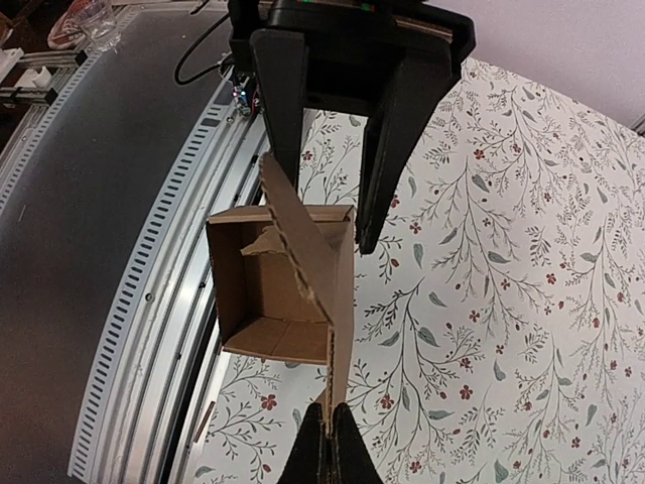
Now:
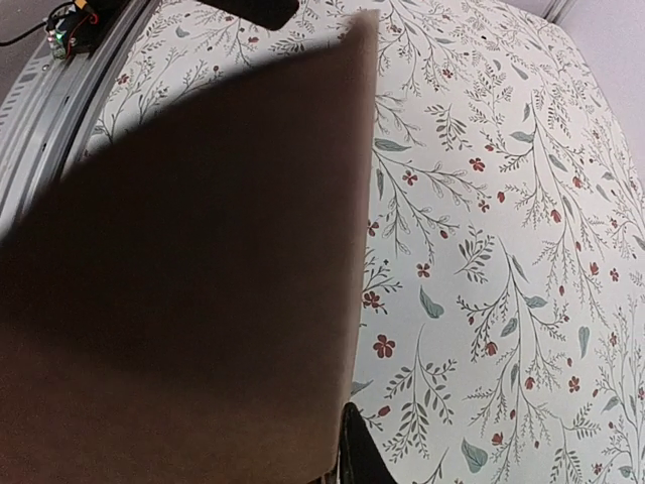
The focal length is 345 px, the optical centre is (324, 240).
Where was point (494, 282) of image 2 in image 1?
[540, 364]
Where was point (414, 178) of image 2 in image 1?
[508, 285]
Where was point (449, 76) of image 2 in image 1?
[548, 199]
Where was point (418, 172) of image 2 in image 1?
[511, 281]
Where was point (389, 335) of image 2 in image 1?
[469, 385]
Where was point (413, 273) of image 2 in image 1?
[493, 350]
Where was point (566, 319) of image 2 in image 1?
[582, 397]
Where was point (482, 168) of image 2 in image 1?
[553, 282]
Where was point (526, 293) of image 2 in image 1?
[559, 375]
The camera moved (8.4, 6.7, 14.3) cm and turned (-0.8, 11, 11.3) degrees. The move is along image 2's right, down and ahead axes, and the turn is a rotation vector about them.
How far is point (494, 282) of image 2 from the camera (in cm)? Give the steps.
In image 1: (540, 364)
Lens distortion: too large to triangulate
Depth by eye ≈ 26.9 cm
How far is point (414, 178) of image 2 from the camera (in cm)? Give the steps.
In image 1: (508, 285)
Lens distortion: too large to triangulate
Depth by eye ≈ 29.4 cm
